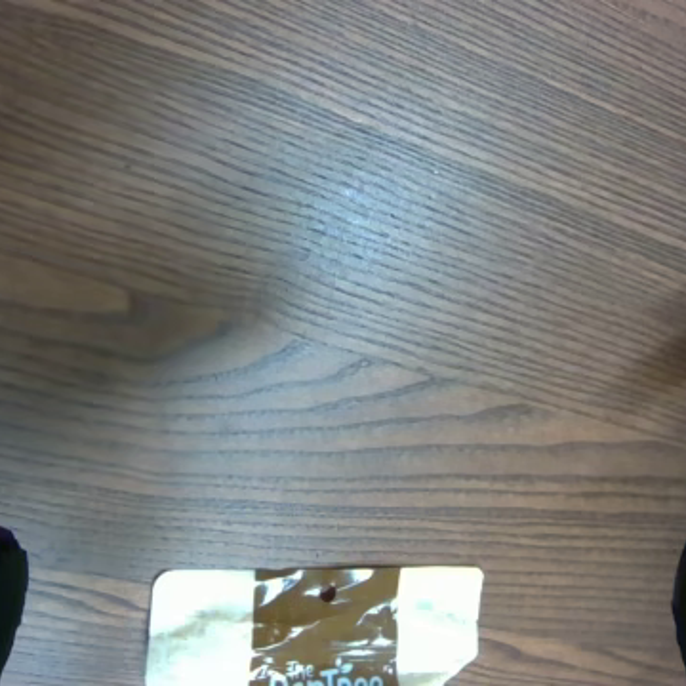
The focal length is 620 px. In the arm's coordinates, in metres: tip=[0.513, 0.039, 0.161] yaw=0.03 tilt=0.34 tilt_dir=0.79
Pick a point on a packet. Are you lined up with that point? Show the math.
Packet: pixel (357, 625)
Spot straight below the gripper: (234, 337)
Gap right in the image ≈ 0.056 m
Gap up in the image ≈ -0.147 m
Image right, in the arm's axes = (cos(yaw), sin(yaw)) = (cos(0.03), sin(0.03)) = (1.000, 0.030)
Image up, in the arm's axes = (-sin(yaw), cos(yaw)) = (-0.030, 1.000)
Move = gap right × image right + gap up × image up = 0.056 × (1.000, 0.030) + (-0.147) × (-0.030, 1.000) = (0.060, -0.145) m
Target = tip + move = (0.513, 0.039) + (0.060, -0.145) = (0.573, -0.106) m
Length of the move = √(0.060² + (-0.145)²) = 0.157 m
Lined up (within 0.02 m)? 0.157 ≥ 0.02, so no
